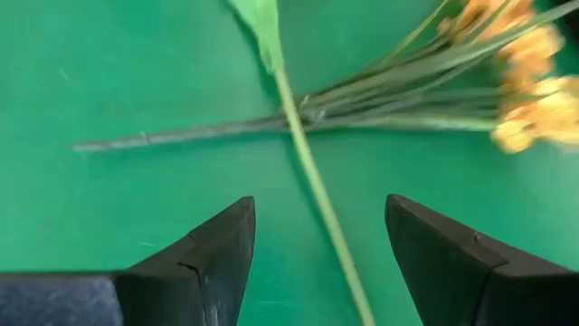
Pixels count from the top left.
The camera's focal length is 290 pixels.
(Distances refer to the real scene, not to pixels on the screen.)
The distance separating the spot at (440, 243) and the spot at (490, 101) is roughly 13 cm.
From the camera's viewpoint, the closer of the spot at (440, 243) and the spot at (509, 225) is the spot at (440, 243).
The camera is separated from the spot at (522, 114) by 15 cm.
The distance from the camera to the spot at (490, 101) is 16 cm.
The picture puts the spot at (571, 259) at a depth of 16 cm.
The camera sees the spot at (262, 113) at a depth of 16 cm.
